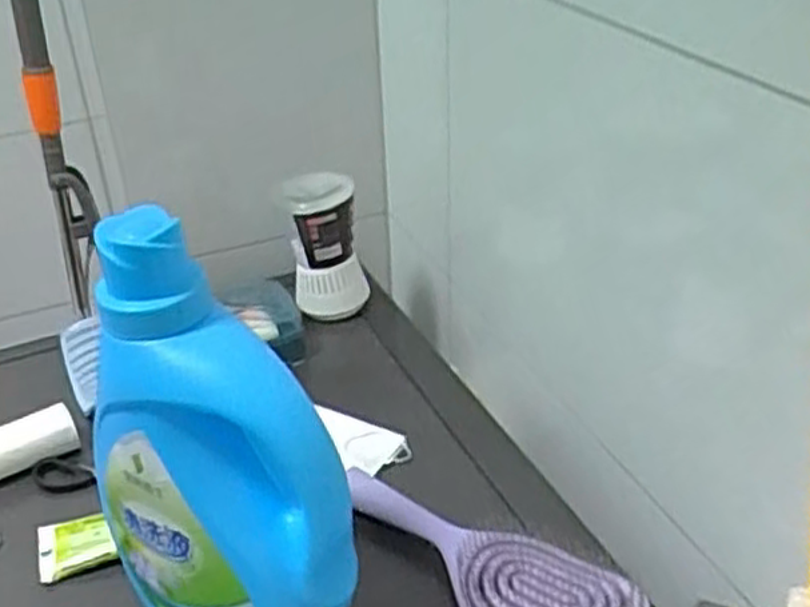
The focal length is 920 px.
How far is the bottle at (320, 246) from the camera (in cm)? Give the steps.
Edge pixels: (315, 172), (336, 321)
True span: about 14.7 cm
Span in the image = sqrt((336 - 315)^2 + (321 - 172)^2) = 150 px
Distance from the camera = focal length * true span / span in the image = 920 * 14.7 / 150 = 90.2 cm
